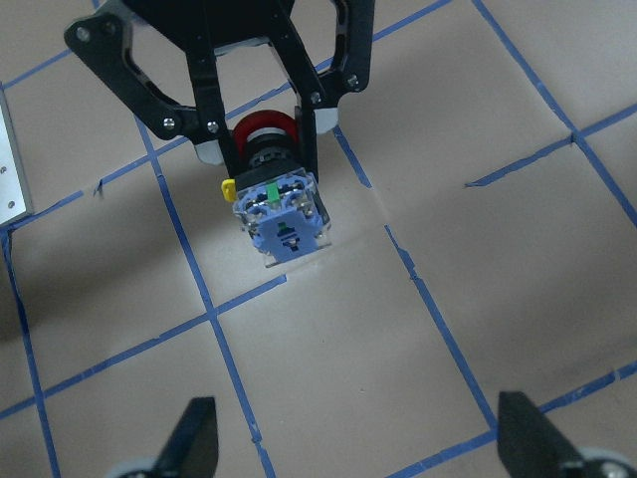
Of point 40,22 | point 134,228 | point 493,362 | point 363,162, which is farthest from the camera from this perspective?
point 40,22

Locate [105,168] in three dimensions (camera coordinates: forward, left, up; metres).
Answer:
(0.649, 0.302, 0.099)

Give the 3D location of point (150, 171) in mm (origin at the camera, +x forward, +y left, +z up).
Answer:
(633, 232, 92)

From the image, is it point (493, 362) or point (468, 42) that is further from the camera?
point (468, 42)

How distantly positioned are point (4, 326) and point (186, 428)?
631mm

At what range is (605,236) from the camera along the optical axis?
1.645ft

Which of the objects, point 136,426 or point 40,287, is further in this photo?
point 40,287

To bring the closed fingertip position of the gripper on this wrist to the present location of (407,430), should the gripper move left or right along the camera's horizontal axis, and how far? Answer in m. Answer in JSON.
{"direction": "right", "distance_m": 0.081}

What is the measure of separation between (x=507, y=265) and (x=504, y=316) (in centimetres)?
5.6

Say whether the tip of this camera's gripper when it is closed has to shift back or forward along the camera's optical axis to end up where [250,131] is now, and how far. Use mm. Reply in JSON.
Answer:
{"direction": "forward", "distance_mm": 83}

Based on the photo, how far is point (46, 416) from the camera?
57.5 centimetres

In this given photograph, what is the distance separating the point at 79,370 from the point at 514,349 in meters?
0.52

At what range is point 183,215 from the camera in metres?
0.61

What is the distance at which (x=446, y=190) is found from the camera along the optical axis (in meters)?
0.55

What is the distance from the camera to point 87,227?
63.1 centimetres

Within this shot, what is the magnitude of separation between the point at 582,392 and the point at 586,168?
244mm

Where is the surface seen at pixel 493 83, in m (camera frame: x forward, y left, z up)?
(0.569, -0.212, 0.192)

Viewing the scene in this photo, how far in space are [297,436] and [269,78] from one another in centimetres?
45.8

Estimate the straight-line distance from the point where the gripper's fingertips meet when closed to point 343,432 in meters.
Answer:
0.38

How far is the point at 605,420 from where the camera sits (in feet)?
1.50

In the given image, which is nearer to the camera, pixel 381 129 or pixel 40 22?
pixel 381 129

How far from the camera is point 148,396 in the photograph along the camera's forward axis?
1.822ft

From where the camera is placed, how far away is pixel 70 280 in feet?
2.02

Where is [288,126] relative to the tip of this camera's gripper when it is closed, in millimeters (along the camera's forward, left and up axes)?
(83, 29, 117)

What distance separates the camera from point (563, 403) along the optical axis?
470 millimetres

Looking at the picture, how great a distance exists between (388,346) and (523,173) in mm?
251

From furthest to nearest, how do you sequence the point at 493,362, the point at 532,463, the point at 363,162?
1. the point at 363,162
2. the point at 493,362
3. the point at 532,463
